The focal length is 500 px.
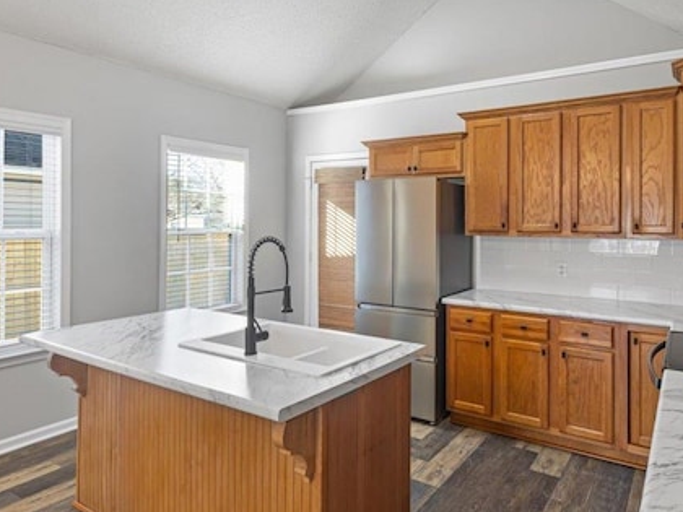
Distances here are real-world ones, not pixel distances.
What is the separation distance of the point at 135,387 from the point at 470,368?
216 centimetres

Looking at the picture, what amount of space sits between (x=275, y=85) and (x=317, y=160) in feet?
2.72

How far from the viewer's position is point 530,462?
3067 mm

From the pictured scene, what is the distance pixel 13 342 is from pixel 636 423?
156 inches

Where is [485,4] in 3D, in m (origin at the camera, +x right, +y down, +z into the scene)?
(1.23, -2.16, 3.99)

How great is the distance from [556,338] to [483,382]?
2.05ft

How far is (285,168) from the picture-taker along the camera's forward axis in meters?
5.31

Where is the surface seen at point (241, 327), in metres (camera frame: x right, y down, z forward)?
(-0.50, 0.36, 2.65)

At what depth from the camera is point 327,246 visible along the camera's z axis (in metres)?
5.10

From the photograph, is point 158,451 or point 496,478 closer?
point 158,451

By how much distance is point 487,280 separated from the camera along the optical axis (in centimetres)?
400

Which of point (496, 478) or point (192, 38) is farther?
point (192, 38)

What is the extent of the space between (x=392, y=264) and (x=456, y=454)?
140cm

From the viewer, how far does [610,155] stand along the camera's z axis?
3059mm

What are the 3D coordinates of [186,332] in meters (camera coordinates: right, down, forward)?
(-0.74, 0.36, 2.57)

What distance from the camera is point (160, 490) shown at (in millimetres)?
2351

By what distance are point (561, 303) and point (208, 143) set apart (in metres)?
3.24

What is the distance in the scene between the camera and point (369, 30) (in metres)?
4.27

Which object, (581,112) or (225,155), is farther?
(225,155)

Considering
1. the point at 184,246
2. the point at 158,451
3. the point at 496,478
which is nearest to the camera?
the point at 158,451

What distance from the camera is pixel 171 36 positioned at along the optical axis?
372 cm

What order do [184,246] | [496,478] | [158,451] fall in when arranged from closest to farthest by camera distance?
[158,451]
[496,478]
[184,246]

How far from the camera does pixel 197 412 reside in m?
2.16
